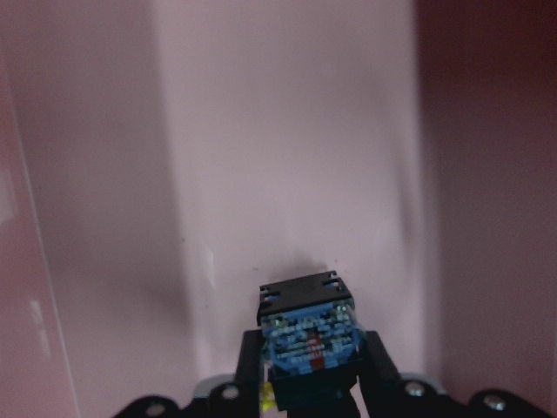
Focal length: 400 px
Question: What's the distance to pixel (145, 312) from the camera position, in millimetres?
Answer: 172 millimetres, roughly.

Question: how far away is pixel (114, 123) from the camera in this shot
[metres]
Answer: The depth is 0.156 metres.

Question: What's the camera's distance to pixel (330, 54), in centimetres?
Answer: Somewhere near 15.3 centimetres.

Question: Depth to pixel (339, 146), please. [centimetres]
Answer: About 16.0 centimetres from the camera.

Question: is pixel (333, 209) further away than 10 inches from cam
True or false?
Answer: false

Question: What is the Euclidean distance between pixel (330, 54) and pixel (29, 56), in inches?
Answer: 4.4 inches

